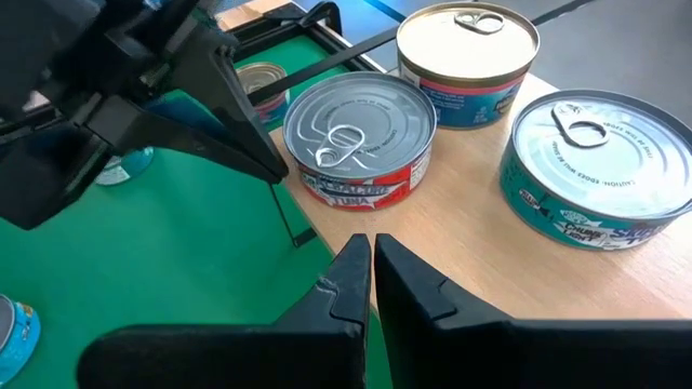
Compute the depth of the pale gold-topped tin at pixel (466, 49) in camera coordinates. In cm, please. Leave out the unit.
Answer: 21.3
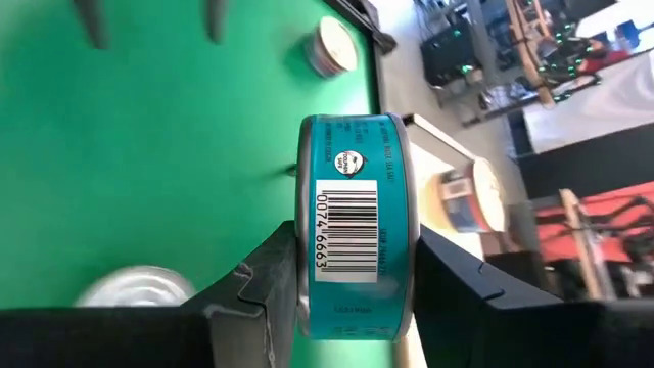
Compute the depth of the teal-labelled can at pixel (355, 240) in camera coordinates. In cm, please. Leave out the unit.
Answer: 8.9
